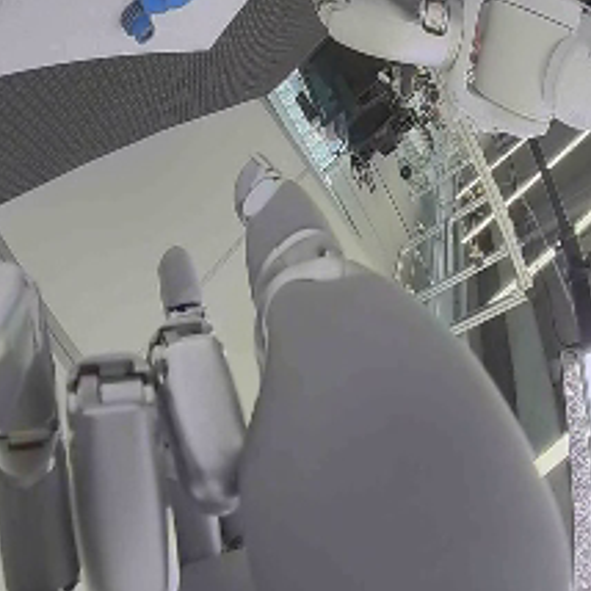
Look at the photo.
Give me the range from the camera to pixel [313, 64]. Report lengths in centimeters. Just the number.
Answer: 198.7
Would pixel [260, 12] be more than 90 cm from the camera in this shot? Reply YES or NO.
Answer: NO
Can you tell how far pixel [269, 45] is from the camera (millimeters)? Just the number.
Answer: 547
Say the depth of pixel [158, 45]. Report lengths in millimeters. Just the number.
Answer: 317
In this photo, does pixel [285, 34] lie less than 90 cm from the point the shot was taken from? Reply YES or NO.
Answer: YES
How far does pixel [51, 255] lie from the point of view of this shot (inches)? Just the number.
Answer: 36.2
